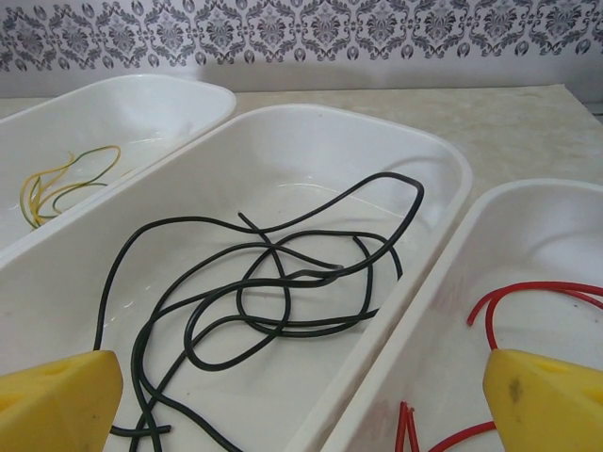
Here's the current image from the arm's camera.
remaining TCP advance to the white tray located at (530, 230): 4.3 inches
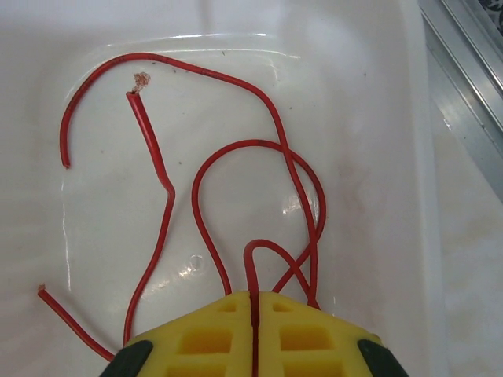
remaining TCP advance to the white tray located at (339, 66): 2.8 inches
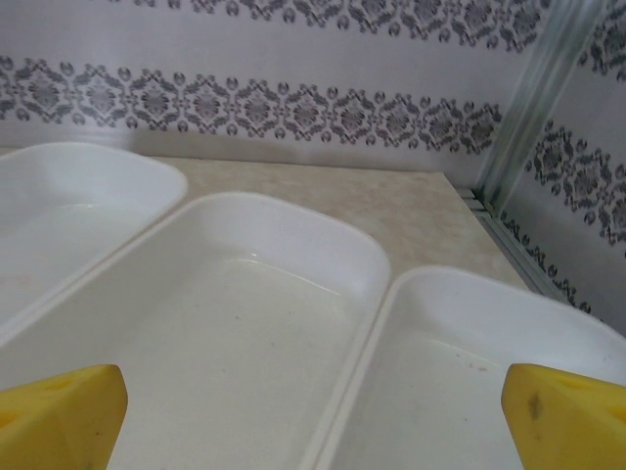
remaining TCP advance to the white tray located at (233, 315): 6.8 inches
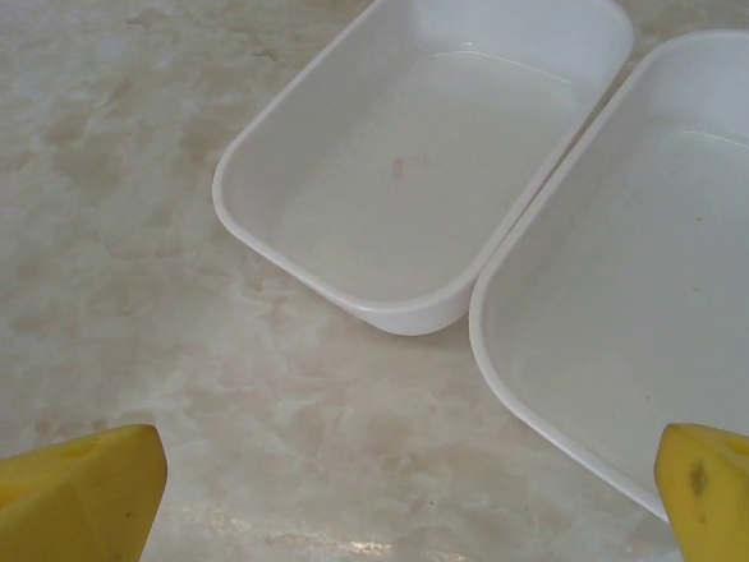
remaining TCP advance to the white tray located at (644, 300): 6.4 inches
